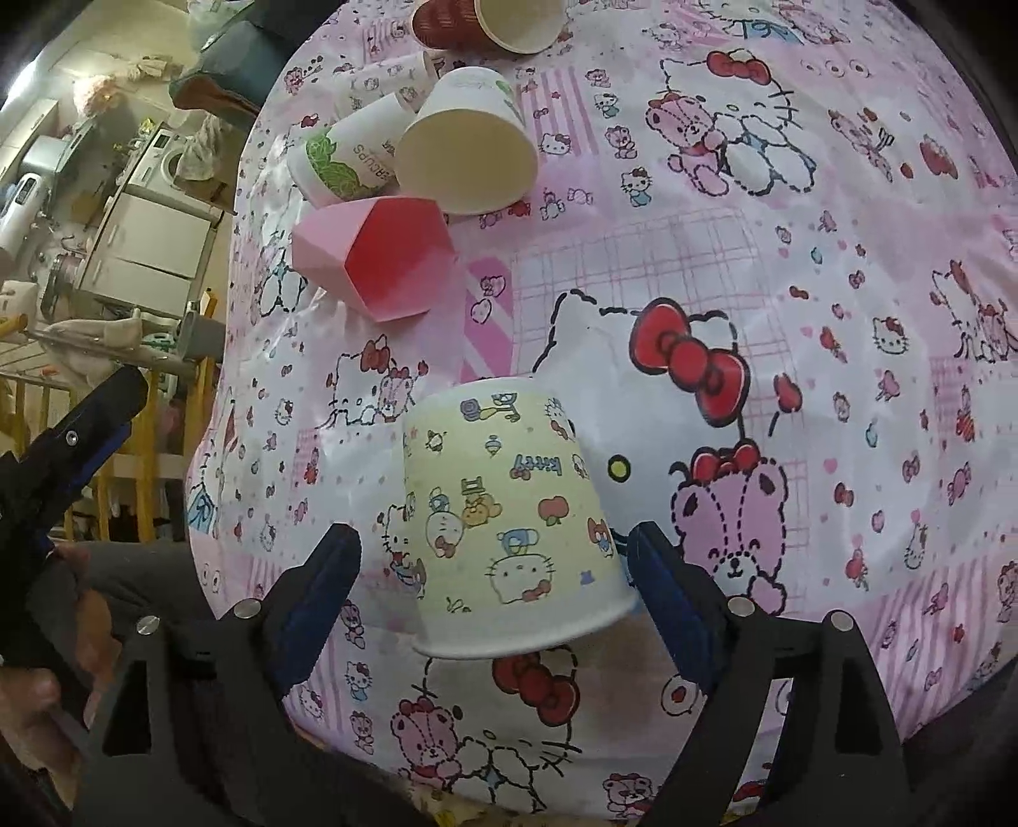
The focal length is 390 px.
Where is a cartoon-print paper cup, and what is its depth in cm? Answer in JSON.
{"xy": [517, 567], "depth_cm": 9.3}
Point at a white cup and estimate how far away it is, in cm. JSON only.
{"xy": [348, 162], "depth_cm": 19.4}
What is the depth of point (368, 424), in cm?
20.4
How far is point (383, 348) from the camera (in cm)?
21.5
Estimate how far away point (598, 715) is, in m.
0.122
